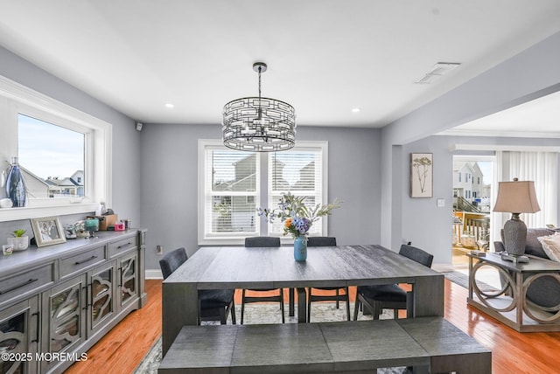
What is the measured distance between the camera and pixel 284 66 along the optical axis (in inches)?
89.7

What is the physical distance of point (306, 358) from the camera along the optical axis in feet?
4.64

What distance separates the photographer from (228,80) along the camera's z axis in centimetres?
257

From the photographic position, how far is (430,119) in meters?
3.08

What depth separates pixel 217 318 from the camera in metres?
2.11

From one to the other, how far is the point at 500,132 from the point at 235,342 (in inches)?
220

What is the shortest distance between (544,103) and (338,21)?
3.36 meters

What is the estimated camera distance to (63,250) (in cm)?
200

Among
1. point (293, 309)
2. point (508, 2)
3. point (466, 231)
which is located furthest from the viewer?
point (466, 231)

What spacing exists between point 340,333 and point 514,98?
2.20 metres

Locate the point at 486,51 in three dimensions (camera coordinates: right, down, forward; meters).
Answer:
(1.59, -1.04, 2.00)

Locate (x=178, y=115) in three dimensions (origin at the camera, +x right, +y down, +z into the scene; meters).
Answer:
(-1.45, -1.03, 3.73)

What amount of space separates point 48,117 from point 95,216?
112 centimetres

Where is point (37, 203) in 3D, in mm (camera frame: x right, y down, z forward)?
(-2225, 148, 2377)

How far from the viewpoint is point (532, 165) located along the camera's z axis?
485cm

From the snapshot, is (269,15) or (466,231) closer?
(269,15)

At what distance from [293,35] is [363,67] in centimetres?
81

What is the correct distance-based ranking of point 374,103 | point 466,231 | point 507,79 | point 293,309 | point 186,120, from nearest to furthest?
1. point 507,79
2. point 293,309
3. point 374,103
4. point 186,120
5. point 466,231

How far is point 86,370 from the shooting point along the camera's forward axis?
205 cm

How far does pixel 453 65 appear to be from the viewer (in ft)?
7.27

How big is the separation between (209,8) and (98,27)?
2.66 ft
